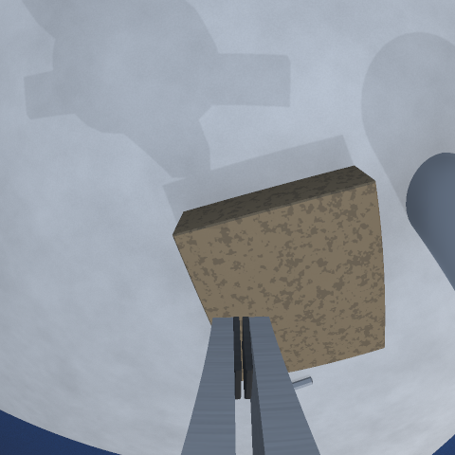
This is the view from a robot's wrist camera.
* **axial distance tip to the box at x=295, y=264:** 5 cm
* **fingertip advance needed to reach the spot at x=96, y=101:** 8 cm
* **the box side relative to gripper (left/right):** right
* **axial distance tip to the spot at x=126, y=431:** 10 cm
